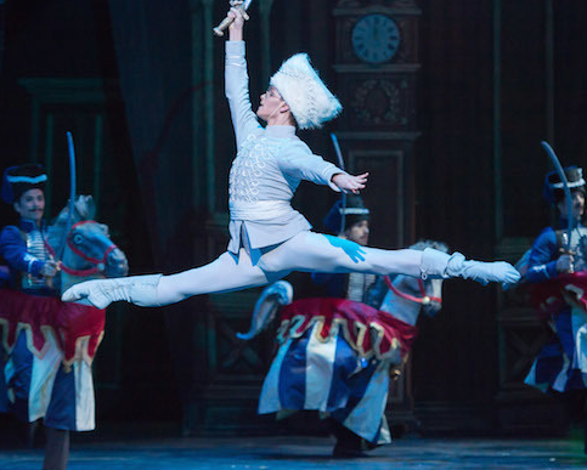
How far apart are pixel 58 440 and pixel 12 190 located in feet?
4.54

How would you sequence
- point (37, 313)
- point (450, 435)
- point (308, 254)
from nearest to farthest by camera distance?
point (308, 254) → point (37, 313) → point (450, 435)

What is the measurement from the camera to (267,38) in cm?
1790

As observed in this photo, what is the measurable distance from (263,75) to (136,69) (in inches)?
36.3

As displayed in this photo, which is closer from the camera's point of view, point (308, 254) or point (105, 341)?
point (308, 254)

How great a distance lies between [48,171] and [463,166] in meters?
3.17

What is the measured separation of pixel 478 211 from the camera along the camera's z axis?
60.4 ft

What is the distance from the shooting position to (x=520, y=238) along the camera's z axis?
1817cm

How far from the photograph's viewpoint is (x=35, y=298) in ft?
41.6

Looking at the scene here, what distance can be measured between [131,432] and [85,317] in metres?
5.35

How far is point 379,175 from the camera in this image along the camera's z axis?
17.9m

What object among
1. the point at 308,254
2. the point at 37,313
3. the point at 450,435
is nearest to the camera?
the point at 308,254

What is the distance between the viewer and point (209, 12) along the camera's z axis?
17657 millimetres

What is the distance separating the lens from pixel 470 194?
60.6 feet

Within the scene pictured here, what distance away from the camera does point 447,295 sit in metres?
18.6

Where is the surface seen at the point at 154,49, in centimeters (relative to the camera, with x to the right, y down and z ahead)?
(-98, -132, 1808)

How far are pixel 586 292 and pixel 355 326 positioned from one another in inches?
54.2

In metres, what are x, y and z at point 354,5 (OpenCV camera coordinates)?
(0.43, -1.62, 17.98)

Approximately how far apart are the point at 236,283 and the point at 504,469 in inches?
172

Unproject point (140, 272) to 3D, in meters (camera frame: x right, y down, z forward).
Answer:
(-1.16, 0.28, 19.28)

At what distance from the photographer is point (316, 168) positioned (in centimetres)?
884

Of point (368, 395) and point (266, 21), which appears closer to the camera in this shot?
point (368, 395)
